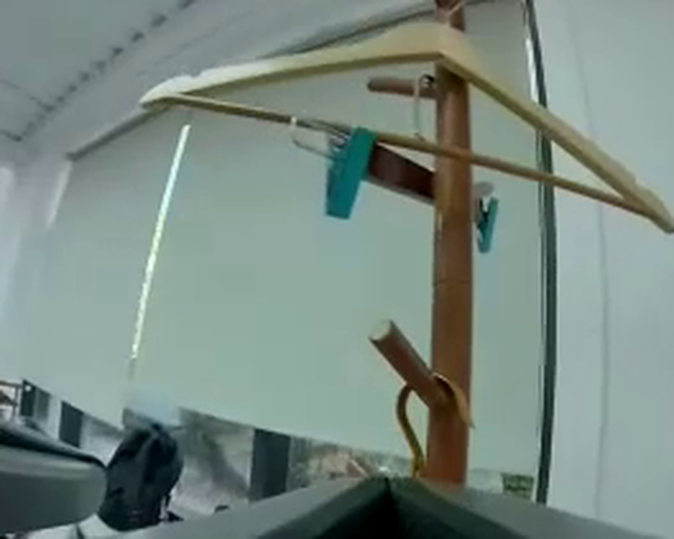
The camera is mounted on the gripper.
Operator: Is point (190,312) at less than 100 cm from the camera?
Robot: no
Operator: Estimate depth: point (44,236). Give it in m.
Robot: 3.048 m
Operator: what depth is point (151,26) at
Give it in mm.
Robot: 2137 mm
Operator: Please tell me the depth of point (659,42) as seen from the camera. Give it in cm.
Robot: 72.6 cm
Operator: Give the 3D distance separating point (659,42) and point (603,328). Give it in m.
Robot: 0.786 m
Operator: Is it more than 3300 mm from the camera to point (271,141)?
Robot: no
